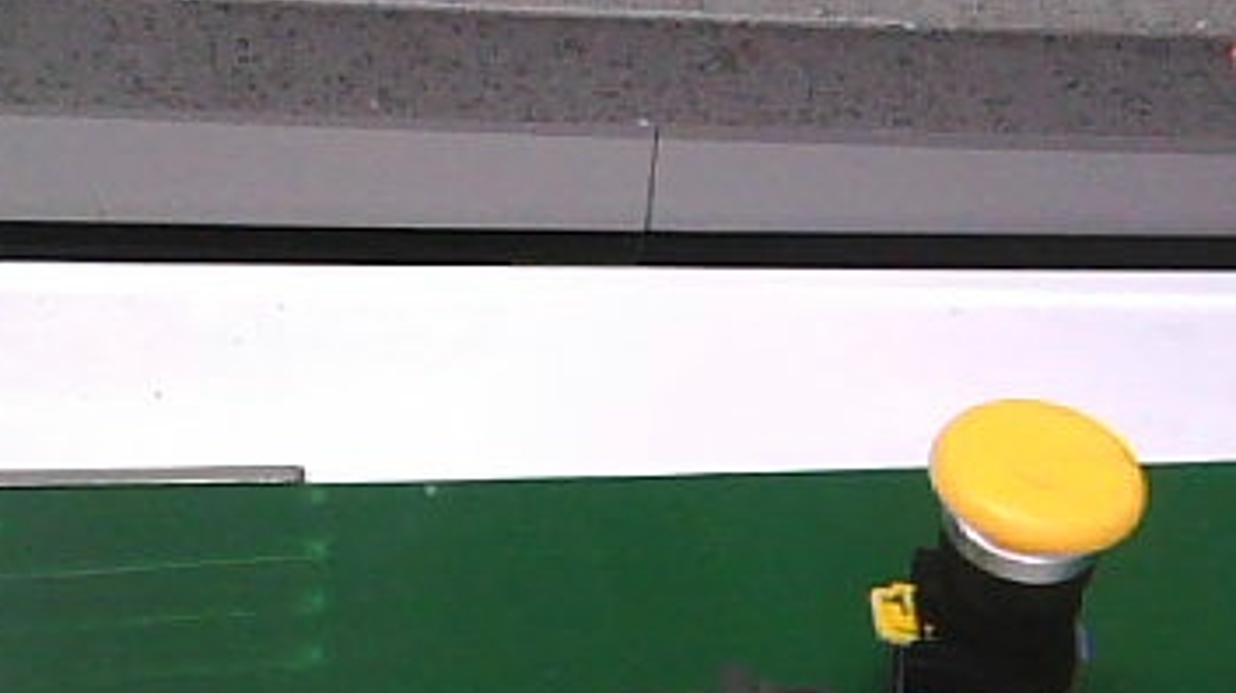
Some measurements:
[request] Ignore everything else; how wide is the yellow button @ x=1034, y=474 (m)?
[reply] 0.038 metres
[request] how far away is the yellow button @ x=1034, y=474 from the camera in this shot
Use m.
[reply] 0.312 metres
